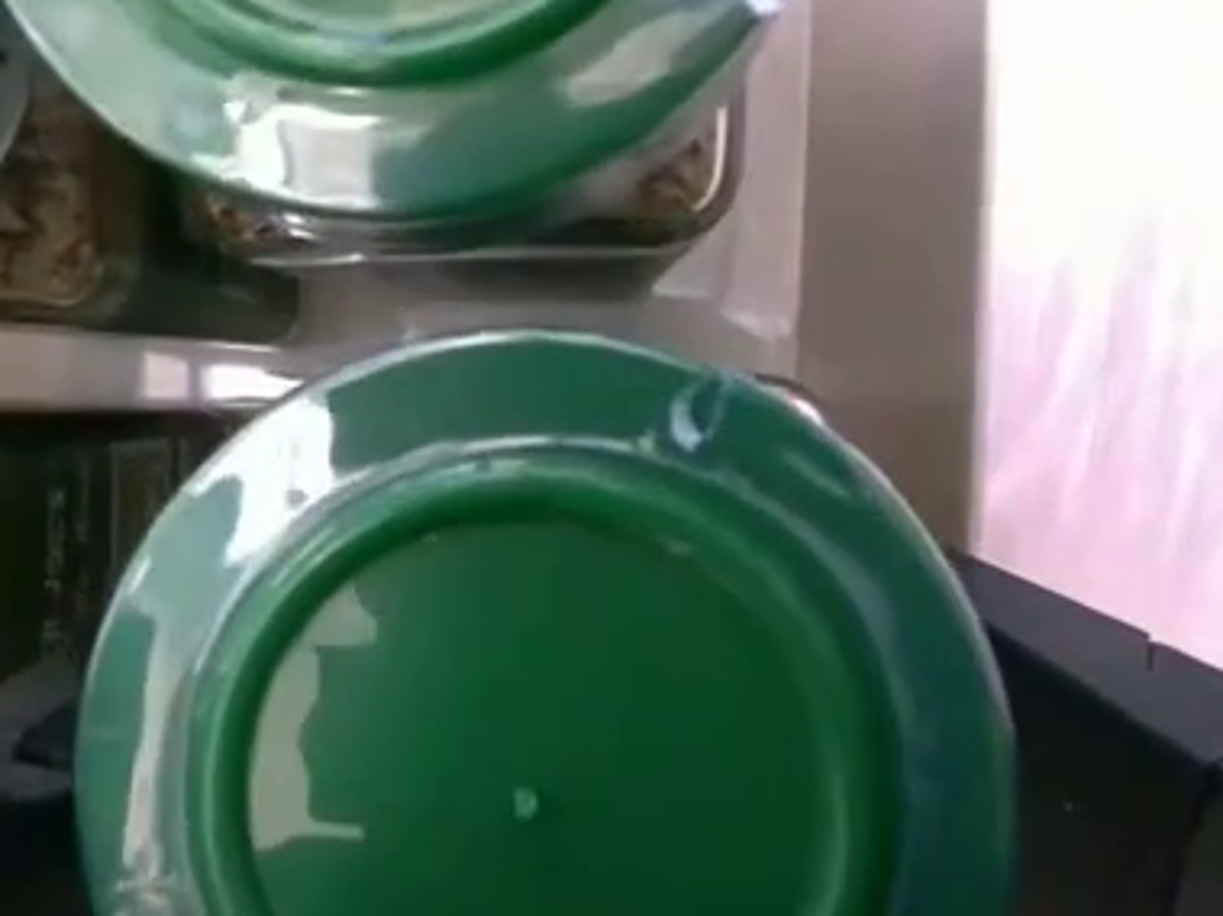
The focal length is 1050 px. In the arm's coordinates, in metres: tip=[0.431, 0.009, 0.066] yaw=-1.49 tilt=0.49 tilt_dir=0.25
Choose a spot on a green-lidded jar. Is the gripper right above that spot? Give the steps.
Green-lidded jar: pixel (546, 695)
Spot straight below the gripper: (563, 567)
Offset right in the image ≈ 0.000 m
Offset up in the image ≈ -0.005 m
Image right, in the arm's axes = (cos(yaw), sin(yaw)) = (cos(-1.49), sin(-1.49)) = (0.081, -0.997)
Image up, in the arm's axes = (-sin(yaw), cos(yaw)) = (0.997, 0.081)
Move = offset right * image right + offset up * image up = 0.000 * (0.081, -0.997) + (-0.005) * (0.997, 0.081) = (-0.005, 0.000) m
Goal = tip + move = (0.431, 0.009) + (-0.005, 0.000) = (0.426, 0.009) m
Distance to move = sqrt((-0.005)^2 + 0.000^2) = 0.005 m
Lined up (within 0.02 m)? 0.005 < 0.02, so yes
